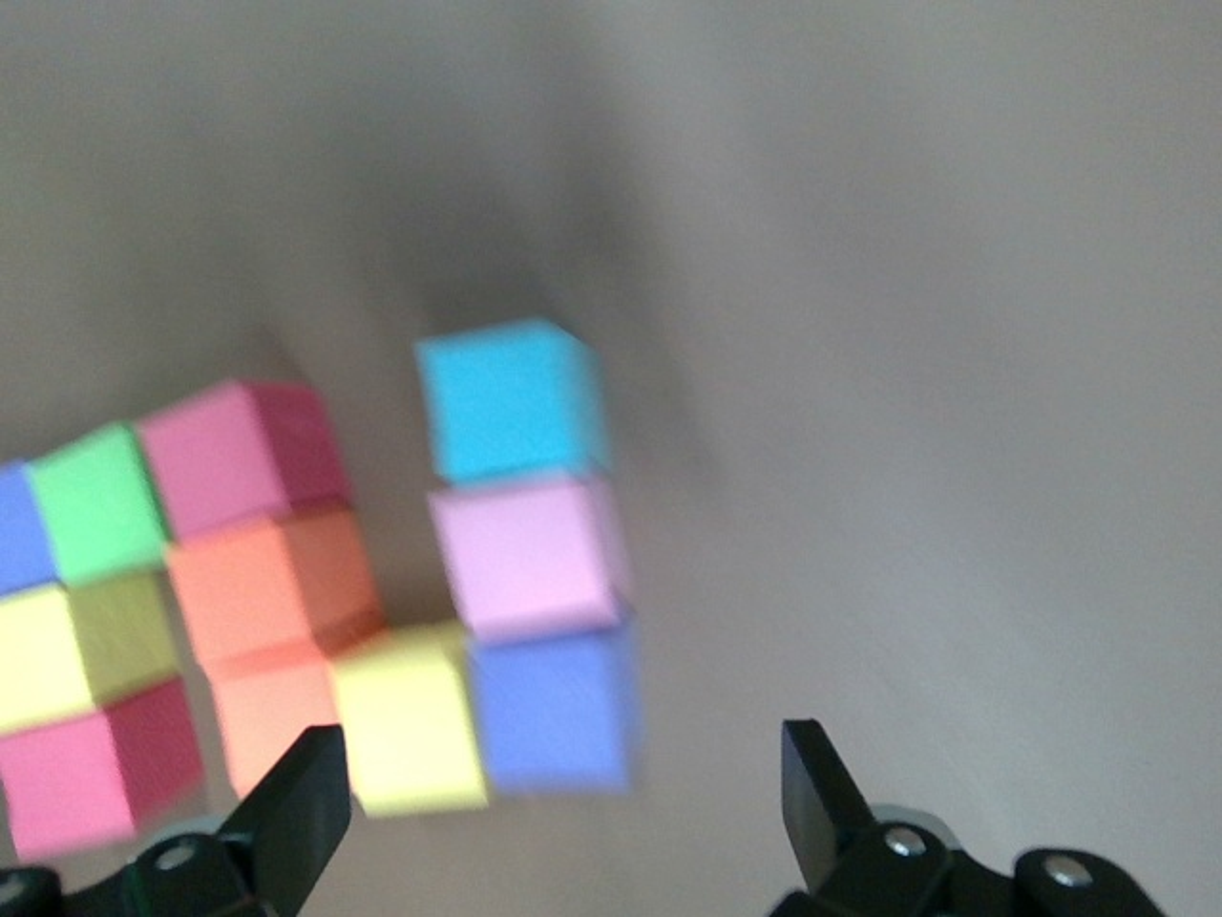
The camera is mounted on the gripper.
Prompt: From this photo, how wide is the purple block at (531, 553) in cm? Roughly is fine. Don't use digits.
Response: six centimetres

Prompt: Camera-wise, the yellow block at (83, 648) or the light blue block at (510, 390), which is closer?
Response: the light blue block

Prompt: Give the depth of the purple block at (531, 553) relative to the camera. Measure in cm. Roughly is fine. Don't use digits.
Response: thirty centimetres

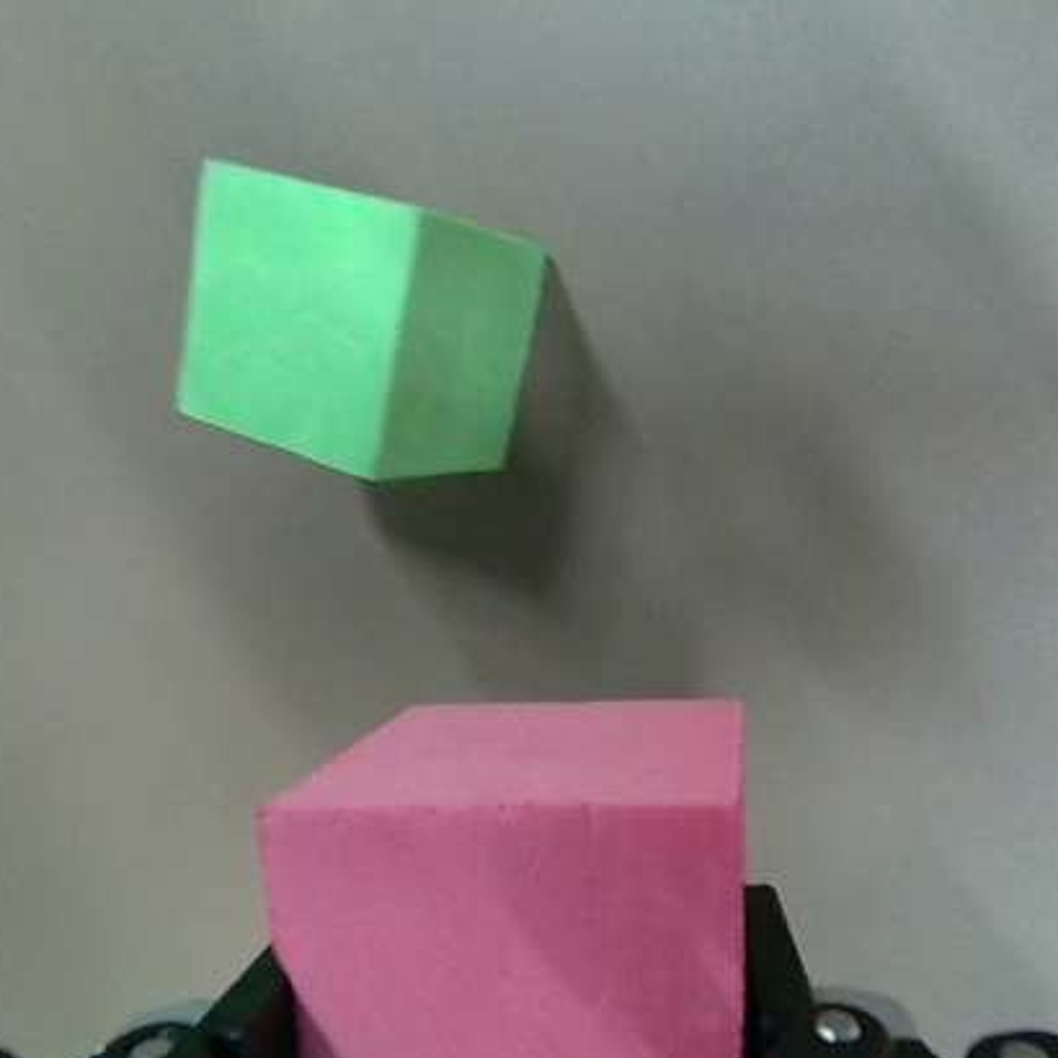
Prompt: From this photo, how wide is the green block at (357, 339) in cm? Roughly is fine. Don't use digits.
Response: six centimetres

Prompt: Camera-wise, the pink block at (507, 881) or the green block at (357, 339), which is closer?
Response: the pink block

